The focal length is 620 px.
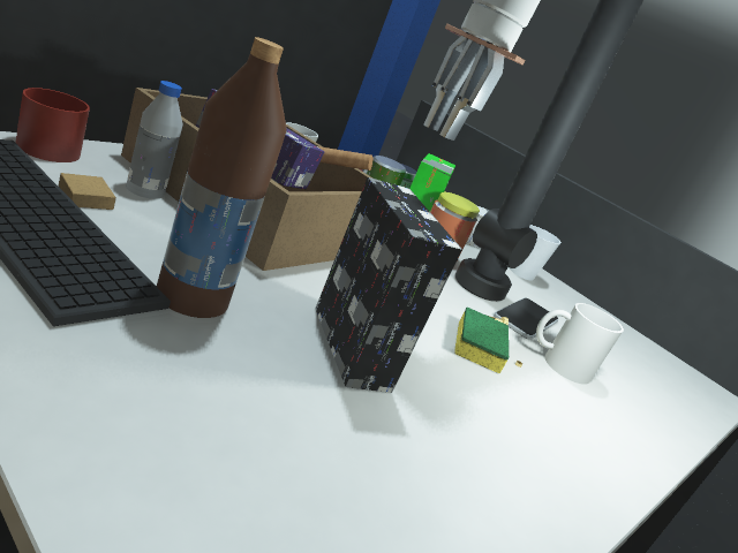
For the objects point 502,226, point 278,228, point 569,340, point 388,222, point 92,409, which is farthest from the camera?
point 502,226

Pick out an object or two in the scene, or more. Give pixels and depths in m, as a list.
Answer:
- mug (52,125): 0.908 m
- cup (537,255): 1.256 m
- box (384,285): 0.666 m
- phone (525,317): 1.079 m

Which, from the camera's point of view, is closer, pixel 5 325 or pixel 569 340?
pixel 5 325

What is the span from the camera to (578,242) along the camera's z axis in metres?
1.339

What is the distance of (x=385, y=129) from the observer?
256.5 cm

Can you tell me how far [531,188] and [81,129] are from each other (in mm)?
718

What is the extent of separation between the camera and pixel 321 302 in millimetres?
825

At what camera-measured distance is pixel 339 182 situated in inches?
43.26

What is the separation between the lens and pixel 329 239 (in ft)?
3.156

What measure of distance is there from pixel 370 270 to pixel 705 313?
79.9 cm

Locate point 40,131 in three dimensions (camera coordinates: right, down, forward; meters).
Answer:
(-0.481, -0.212, 0.910)

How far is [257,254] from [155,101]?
0.884 feet

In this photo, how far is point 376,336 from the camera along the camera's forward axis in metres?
0.682

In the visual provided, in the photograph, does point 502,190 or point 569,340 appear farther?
point 502,190

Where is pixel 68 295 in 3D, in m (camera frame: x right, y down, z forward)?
(-0.310, 0.020, 0.641)

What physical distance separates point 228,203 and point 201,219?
3.6 centimetres

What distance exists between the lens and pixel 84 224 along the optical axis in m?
0.774

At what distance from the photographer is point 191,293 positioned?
702 mm
